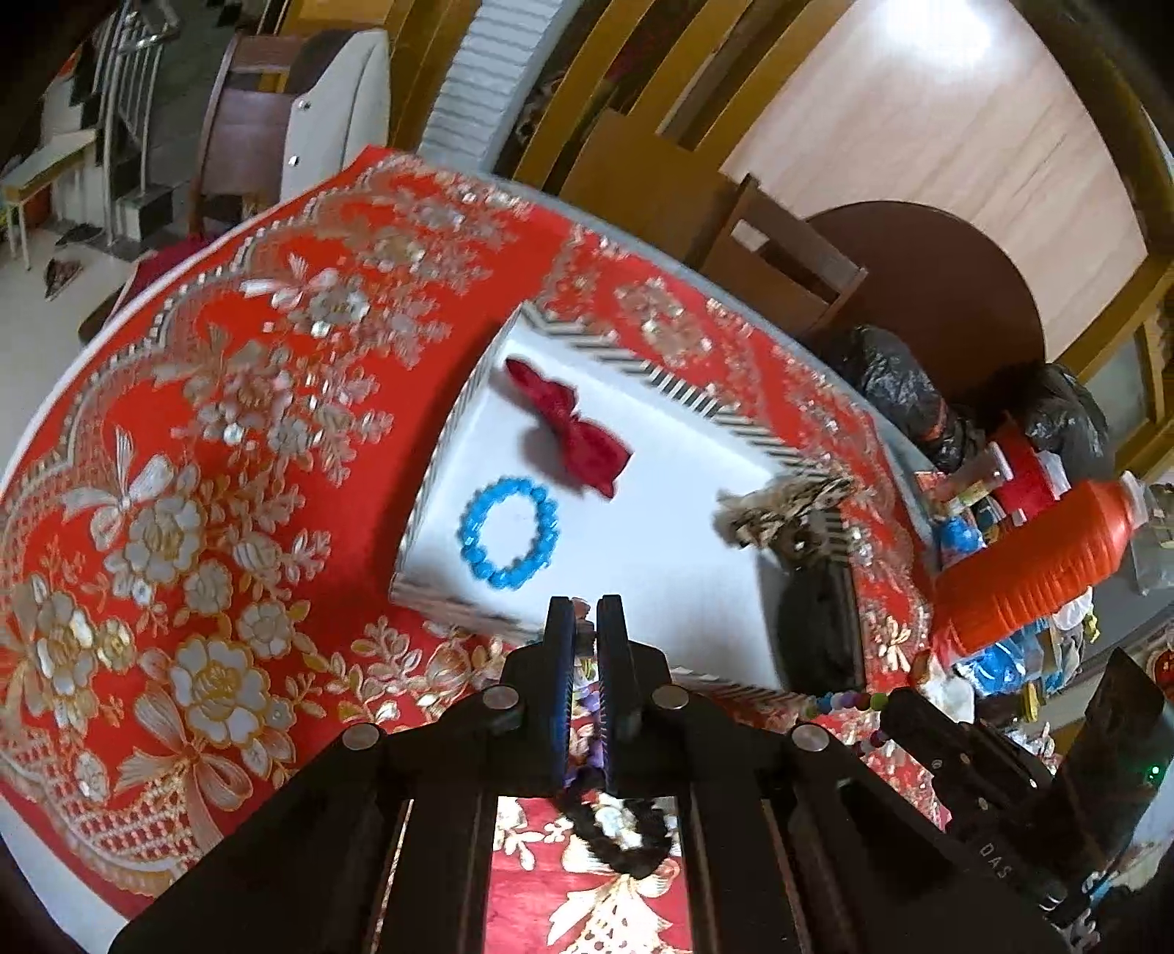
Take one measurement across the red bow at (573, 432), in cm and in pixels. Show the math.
Real span ≈ 10.3 cm
Edges: (506, 359), (615, 479)
Apparent span = sqrt((615 - 506)^2 + (479 - 359)^2) = 162 px
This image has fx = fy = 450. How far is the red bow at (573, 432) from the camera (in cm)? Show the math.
Depth = focal length * real span / apparent span = 450 * 10.3 / 162 = 28.6 cm
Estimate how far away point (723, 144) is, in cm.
77.1
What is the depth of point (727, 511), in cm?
34.6
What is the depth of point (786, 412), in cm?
51.0
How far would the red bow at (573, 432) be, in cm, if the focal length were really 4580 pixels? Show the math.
Depth = focal length * real span / apparent span = 4580 * 10.3 / 162 = 291.2 cm
